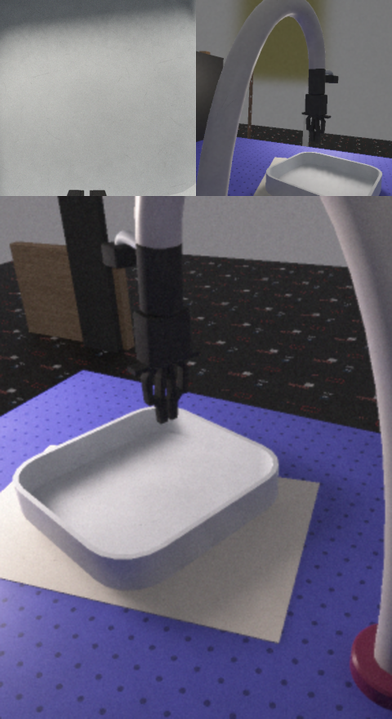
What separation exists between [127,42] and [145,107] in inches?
3.51

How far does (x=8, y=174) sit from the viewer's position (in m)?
0.32

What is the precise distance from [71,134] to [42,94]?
6.6 centimetres

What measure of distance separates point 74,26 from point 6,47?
0.09 metres

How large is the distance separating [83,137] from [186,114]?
14.0 cm

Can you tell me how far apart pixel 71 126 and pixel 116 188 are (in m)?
0.10

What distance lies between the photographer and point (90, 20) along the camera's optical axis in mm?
326

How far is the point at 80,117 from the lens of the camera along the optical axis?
1.067ft

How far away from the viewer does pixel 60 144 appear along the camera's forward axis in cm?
32.5

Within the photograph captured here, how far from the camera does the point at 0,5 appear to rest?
322mm

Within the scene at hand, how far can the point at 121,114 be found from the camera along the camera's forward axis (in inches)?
12.87

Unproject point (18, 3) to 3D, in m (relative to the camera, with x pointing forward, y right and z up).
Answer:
(0.323, -0.106, 0.125)

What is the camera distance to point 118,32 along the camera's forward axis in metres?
0.33

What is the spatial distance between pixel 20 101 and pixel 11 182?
0.11 m

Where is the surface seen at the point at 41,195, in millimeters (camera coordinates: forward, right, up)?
(324, -75, -129)

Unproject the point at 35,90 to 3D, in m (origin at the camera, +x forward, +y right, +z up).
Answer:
(0.324, -0.083, 0.011)

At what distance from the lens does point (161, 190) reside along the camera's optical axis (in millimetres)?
328

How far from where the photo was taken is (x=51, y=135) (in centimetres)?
32.4
